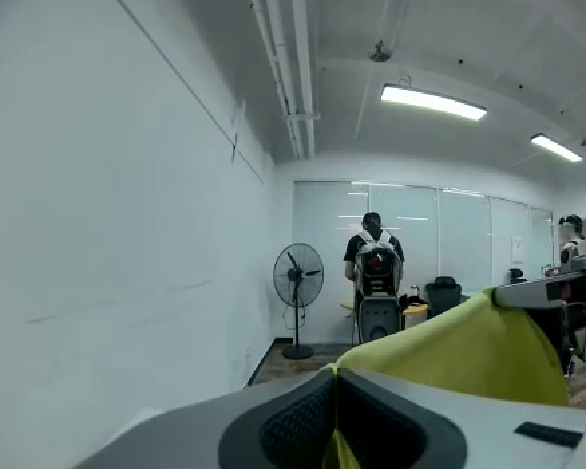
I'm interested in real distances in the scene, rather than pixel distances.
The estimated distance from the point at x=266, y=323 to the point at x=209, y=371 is 127 centimetres.
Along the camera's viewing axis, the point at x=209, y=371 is 103 centimetres out.
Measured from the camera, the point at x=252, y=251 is 197 centimetres away.
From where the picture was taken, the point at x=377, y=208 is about 265 centimetres away.
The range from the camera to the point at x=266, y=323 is 226 centimetres.
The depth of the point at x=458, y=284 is 211 centimetres.
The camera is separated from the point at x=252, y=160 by 203 centimetres.
